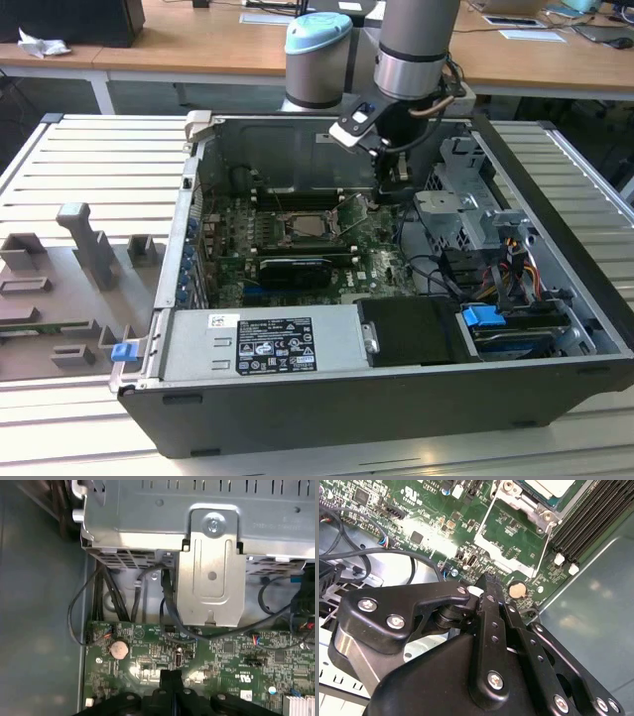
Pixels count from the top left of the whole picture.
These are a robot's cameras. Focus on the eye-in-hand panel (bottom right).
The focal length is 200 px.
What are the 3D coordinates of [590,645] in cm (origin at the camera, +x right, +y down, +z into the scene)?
(9.4, 4.0, 15.8)

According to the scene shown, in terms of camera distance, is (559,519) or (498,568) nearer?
(559,519)

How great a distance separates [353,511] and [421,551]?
0.071 m

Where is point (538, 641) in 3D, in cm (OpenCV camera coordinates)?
(3.1, 2.2, 9.8)

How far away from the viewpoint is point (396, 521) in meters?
0.189

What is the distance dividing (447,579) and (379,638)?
166mm

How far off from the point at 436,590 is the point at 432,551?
116 mm

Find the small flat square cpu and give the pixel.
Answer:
(547,485)

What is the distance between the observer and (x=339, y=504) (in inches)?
7.11

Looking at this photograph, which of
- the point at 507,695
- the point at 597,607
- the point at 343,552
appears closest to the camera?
the point at 507,695

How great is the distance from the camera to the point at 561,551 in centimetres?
19.4

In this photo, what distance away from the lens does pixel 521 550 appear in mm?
203

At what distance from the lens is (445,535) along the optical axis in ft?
0.643

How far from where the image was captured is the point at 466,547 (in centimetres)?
20.3

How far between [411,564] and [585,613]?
7.18 inches

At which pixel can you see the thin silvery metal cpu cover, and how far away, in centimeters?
(517, 498), 17.2 centimeters

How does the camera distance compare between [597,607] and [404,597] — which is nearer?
[404,597]

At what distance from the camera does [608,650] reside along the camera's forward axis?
14.3cm

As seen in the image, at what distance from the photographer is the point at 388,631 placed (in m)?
0.064
